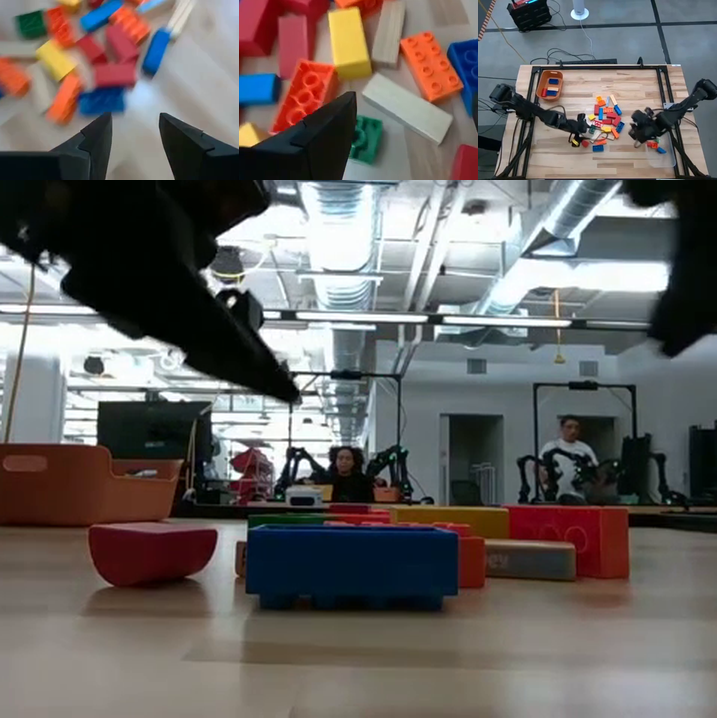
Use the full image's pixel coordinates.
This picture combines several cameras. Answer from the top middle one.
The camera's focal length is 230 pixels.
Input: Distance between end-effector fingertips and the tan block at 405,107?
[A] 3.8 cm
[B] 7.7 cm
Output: [B] 7.7 cm
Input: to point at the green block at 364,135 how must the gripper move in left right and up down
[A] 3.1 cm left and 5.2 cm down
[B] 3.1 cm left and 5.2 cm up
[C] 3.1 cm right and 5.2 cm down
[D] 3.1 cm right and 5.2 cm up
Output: [A] 3.1 cm left and 5.2 cm down
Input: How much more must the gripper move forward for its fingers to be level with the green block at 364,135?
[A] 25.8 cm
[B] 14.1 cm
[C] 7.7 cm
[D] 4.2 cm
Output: [D] 4.2 cm
